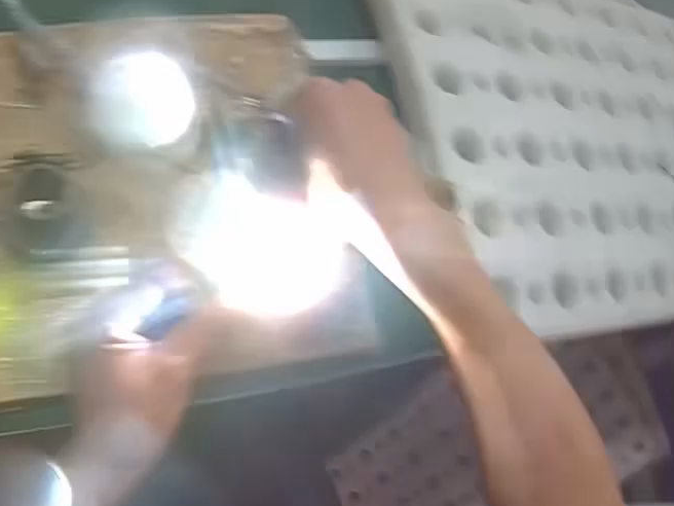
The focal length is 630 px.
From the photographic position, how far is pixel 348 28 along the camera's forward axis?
604mm

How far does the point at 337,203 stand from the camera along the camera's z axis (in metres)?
0.48

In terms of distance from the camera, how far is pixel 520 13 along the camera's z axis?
1.974 ft

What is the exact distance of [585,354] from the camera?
3.293ft

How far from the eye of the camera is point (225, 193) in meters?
0.43

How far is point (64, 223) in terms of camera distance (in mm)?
381

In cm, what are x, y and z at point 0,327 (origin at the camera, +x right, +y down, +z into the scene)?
(-20.4, 4.6, 34.5)

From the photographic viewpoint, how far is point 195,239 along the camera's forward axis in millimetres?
416

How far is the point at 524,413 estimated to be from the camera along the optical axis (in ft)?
1.08

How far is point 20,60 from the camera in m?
0.39
